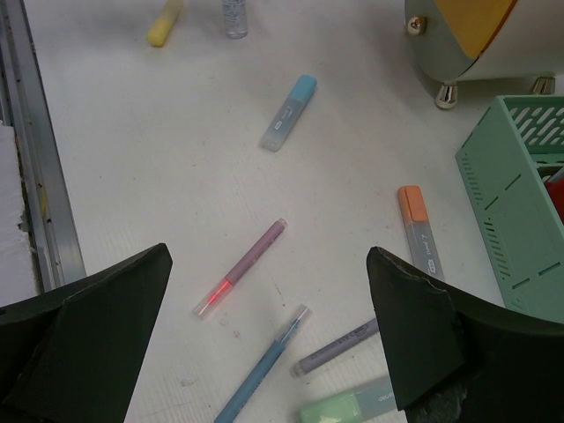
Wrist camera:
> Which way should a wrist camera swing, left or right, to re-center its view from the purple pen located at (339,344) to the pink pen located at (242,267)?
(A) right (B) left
(B)
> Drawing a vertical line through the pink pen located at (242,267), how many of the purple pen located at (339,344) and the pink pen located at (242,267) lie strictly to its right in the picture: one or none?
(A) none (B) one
(B)
